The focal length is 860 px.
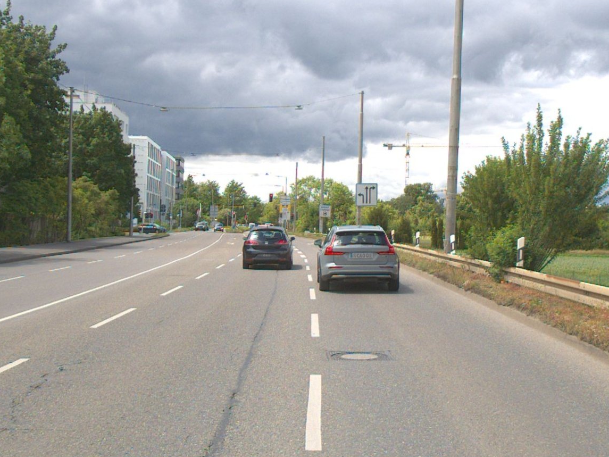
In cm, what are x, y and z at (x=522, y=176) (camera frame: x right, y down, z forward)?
(471, -107, 1852)

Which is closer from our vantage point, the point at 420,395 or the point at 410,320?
the point at 420,395

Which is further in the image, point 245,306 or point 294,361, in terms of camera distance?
point 245,306

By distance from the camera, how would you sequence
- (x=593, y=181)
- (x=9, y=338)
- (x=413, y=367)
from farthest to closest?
(x=593, y=181), (x=9, y=338), (x=413, y=367)

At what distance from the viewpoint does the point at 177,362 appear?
9451 mm

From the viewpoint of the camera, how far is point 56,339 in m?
11.1

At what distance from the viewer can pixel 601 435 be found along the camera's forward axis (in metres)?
6.33

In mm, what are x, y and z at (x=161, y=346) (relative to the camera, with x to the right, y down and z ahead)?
(-1762, 1385, 10614)

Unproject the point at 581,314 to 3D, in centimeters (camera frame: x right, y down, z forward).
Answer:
(374, 111, 1163)

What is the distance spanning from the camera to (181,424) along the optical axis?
6.69 meters

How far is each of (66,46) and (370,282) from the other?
45.8 m

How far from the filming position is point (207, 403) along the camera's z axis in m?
7.36

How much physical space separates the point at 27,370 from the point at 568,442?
5476 millimetres

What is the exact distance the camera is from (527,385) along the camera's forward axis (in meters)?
8.25

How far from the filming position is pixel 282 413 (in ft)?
23.1

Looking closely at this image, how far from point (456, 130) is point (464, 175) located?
465cm

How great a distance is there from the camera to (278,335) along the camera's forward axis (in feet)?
38.8

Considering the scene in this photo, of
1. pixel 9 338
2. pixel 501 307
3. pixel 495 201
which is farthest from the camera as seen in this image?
pixel 495 201

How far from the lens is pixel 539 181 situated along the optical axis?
55.3ft

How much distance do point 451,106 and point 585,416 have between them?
19629 mm

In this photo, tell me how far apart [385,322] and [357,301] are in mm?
3667

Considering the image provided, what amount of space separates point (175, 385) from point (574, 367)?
4333 mm

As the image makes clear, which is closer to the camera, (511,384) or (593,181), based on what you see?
(511,384)
